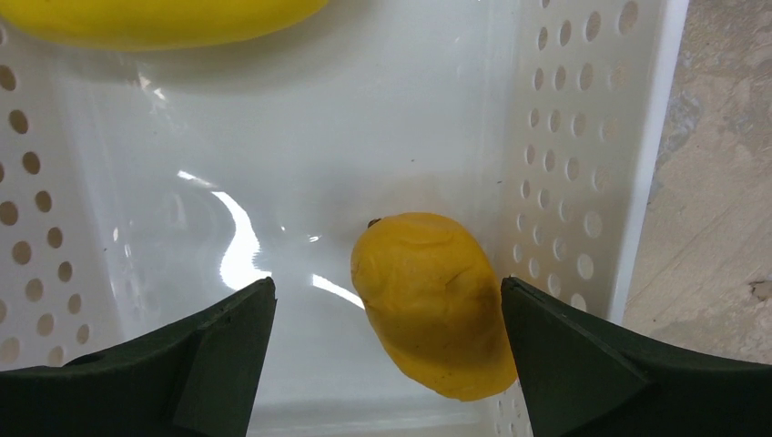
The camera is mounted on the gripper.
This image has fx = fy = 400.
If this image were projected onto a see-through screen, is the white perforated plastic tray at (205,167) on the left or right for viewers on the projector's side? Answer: left
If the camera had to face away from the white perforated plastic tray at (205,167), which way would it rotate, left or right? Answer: right
